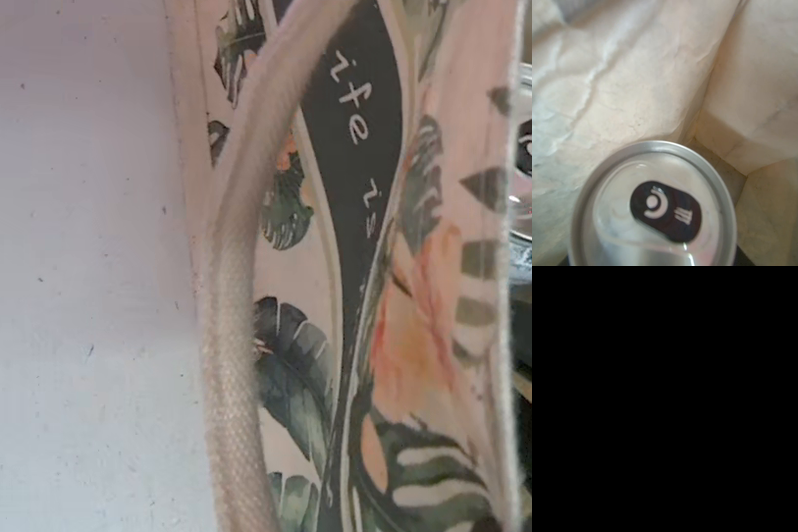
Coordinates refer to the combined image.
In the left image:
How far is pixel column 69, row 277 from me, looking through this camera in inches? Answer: Looks like 12.1 inches.
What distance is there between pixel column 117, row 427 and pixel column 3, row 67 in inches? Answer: Roughly 5.6 inches.
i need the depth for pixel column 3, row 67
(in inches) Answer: It's roughly 12.1 inches from the lens.
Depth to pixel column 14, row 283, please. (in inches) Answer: The depth is 12.0 inches.
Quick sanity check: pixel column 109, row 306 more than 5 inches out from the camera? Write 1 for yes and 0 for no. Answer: 1
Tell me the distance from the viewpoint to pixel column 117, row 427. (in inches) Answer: The depth is 12.2 inches.
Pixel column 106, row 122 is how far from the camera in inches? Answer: Maybe 12.4 inches.
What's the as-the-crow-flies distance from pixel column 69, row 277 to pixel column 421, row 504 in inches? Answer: Around 8.8 inches, point to point.
